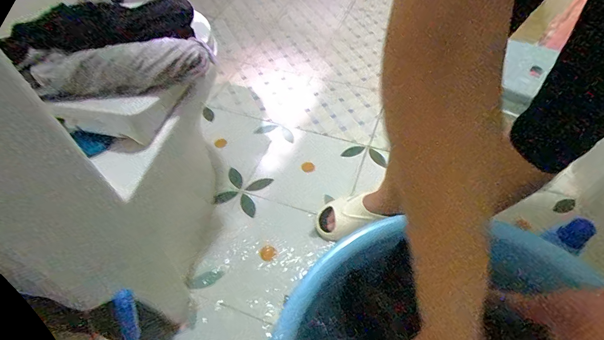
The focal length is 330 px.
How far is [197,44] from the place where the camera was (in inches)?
21.21

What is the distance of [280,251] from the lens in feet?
2.724

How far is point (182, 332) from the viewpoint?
68.7 centimetres

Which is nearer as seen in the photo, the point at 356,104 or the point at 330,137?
the point at 330,137

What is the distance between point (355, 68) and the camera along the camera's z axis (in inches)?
53.48

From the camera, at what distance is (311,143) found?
1.065 metres

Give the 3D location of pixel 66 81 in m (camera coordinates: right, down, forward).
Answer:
(-0.345, -0.130, 0.489)

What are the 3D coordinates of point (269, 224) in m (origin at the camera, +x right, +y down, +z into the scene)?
(-0.086, 0.142, 0.878)

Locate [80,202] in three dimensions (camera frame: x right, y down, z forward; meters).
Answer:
(-0.496, 0.072, 0.747)

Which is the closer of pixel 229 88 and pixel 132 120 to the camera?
pixel 132 120

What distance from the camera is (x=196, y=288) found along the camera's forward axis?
30.40 inches

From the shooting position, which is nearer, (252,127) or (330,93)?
(252,127)

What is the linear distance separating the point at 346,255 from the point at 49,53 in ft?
1.611

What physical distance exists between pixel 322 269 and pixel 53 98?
0.469m

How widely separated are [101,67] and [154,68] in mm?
73

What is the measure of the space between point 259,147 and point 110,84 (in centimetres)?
60.0

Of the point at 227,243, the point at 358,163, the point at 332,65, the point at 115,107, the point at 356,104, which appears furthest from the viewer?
the point at 332,65

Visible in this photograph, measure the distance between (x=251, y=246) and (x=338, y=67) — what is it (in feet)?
2.761

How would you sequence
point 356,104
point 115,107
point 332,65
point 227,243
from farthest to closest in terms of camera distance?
point 332,65
point 356,104
point 227,243
point 115,107

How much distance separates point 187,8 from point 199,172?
1.429 feet

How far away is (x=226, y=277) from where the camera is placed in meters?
0.790

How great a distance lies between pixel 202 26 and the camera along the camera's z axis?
707mm

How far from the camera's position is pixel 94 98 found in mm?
516
